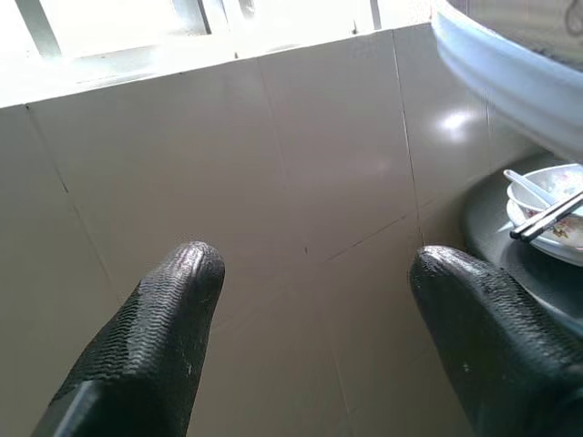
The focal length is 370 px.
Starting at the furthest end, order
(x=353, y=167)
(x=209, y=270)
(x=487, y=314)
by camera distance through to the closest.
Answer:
(x=353, y=167)
(x=209, y=270)
(x=487, y=314)

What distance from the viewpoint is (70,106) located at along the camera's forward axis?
0.908 feet

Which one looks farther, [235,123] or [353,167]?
[353,167]

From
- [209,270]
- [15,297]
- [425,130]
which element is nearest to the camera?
[209,270]

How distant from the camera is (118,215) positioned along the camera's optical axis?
309mm

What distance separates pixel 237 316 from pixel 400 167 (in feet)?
0.912

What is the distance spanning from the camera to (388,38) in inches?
17.21

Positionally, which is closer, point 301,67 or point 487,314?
point 487,314

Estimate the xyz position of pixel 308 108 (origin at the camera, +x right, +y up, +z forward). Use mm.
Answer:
(13, 116, 390)

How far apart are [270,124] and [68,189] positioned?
187 mm

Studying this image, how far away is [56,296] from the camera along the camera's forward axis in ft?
0.973

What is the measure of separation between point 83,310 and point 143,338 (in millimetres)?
296

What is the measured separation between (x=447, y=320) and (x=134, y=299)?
0.067 meters

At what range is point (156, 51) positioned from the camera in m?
0.367

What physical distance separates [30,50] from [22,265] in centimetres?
17.8

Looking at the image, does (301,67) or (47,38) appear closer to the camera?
(47,38)

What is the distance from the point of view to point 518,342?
2.42 inches

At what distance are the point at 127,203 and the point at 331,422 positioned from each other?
39.6cm

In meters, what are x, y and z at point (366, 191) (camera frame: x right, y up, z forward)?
(0.088, 0.034, 0.459)

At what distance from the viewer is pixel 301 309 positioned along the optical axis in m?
0.435

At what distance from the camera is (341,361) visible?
19.19 inches

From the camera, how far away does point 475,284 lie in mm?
75

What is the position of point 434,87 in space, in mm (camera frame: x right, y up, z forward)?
(185, 176, 495)
